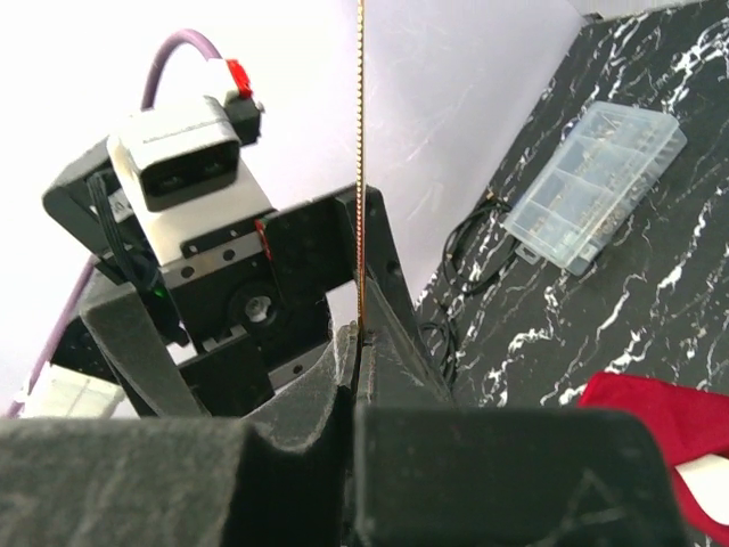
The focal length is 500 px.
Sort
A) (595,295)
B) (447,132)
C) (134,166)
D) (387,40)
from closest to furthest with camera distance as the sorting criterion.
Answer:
(134,166) < (595,295) < (387,40) < (447,132)

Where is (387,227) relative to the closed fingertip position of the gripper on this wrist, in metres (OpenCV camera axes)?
(0.012, -0.042, 0.096)

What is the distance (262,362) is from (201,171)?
97 millimetres

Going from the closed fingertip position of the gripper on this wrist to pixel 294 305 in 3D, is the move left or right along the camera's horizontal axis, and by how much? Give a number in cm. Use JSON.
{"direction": "left", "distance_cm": 3.4}

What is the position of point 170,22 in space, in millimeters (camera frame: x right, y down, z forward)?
(-238, -309, 617)

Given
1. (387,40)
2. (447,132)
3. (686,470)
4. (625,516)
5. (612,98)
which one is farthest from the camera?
(447,132)

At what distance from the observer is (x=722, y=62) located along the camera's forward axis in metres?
0.54

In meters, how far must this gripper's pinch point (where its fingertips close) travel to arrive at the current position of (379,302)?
0.09

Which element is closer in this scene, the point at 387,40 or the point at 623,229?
the point at 623,229

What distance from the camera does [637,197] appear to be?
0.54 meters

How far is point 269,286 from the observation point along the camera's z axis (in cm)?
25.1

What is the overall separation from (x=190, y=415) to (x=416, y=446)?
194 millimetres

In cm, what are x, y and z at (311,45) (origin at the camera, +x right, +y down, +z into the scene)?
(-7.2, -31.2, 68.0)

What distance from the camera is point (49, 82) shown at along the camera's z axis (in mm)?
593

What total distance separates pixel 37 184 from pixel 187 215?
50.9 cm

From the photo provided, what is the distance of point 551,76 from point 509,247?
33.6 cm

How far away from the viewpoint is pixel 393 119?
0.75 m

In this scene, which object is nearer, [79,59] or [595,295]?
[595,295]

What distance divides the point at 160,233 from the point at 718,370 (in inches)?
17.55

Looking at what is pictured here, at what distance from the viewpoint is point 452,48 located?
2.465ft

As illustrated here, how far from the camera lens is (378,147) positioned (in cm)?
74.9

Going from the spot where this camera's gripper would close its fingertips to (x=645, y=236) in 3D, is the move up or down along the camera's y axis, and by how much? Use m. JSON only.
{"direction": "up", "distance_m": 0.060}

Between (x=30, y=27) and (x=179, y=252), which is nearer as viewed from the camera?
(x=179, y=252)

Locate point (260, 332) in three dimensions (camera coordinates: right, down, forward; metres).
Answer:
(-0.053, 0.030, 0.253)

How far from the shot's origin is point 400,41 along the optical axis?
28.40 inches

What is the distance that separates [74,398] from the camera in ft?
1.13

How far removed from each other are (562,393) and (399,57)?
0.52 meters
